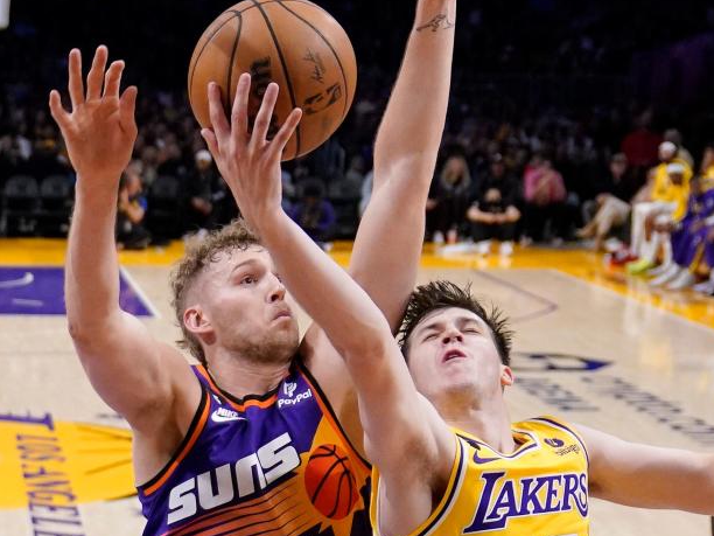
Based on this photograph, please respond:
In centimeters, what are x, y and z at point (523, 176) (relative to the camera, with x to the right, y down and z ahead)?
(247, -135, 2140)

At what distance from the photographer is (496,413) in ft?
10.1

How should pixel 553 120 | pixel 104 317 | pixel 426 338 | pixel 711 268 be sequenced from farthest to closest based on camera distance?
pixel 553 120
pixel 711 268
pixel 426 338
pixel 104 317

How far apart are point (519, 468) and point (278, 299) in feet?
2.06

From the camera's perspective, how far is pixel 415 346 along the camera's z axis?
3130mm

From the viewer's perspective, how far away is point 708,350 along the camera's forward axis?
12557mm

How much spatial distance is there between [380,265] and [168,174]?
1723 cm

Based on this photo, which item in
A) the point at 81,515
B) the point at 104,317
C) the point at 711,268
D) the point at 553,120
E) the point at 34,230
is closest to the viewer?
the point at 104,317

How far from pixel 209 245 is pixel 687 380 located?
848 centimetres

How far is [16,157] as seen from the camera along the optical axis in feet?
66.6

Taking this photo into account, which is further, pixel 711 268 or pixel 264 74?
pixel 711 268

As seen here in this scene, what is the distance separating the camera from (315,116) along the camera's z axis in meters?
2.84

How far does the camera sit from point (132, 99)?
2.39 meters

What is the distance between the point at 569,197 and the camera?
71.4 feet

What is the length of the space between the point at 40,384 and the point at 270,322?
7516mm

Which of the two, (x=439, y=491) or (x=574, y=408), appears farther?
(x=574, y=408)

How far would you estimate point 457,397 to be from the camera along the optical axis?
304 centimetres

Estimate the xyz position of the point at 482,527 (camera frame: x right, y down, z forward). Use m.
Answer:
(0.25, 0.51, 2.85)

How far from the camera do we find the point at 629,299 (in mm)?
15921

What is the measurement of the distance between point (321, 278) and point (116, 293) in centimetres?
40

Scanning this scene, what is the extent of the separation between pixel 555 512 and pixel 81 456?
18.8 feet

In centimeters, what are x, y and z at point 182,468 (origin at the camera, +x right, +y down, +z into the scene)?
(-34, 40, 284)

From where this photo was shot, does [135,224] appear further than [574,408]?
Yes
